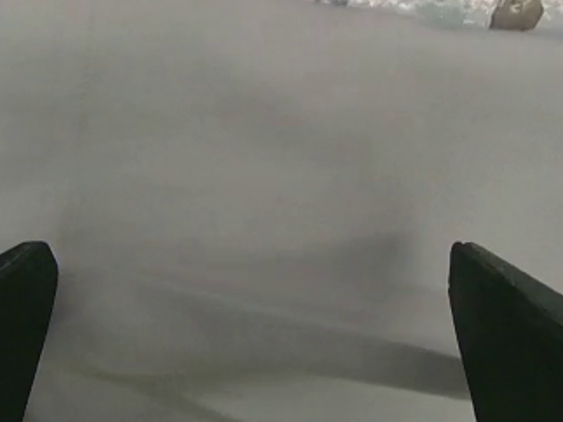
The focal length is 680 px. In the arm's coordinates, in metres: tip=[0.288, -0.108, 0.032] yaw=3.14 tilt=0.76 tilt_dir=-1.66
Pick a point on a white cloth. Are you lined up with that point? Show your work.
White cloth: pixel (250, 173)
Where the gripper would land if lowered vertically: (246, 238)
Gap right in the image ≈ 0.001 m
Gap up in the image ≈ 0.016 m
Image right, in the arm's axes = (cos(yaw), sin(yaw)) = (cos(3.14), sin(3.14)) = (-1.000, 0.002)
Image up, in the arm's axes = (-sin(yaw), cos(yaw)) = (-0.002, -1.000)
Move = gap right * image right + gap up * image up = 0.001 * (-1.000, 0.002) + 0.016 * (-0.002, -1.000) = (-0.001, -0.016) m
New position = tip + move = (0.288, -0.108) + (-0.001, -0.016) = (0.287, -0.124) m
Distance to move = sqrt((-0.001)^2 + (-0.016)^2) = 0.016 m
Lined up (within 0.02 m)? 0.016 < 0.02, so yes
